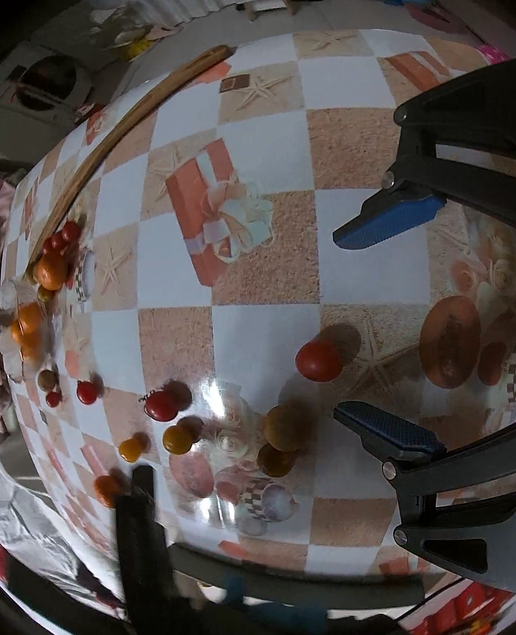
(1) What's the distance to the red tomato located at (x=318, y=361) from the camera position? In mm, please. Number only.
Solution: 118
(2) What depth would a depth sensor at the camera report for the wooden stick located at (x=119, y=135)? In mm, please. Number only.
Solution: 167
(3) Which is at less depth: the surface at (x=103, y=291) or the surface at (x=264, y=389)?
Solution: surface at (x=264, y=389)
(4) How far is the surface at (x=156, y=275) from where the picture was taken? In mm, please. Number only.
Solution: 165
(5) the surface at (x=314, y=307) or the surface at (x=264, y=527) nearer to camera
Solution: surface at (x=314, y=307)
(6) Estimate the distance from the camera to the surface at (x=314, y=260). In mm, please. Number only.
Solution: 133
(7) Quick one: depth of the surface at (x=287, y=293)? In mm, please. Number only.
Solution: 139
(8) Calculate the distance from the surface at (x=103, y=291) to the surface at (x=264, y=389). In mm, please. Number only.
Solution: 154
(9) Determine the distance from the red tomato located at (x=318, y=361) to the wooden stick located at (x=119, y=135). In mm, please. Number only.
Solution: 259
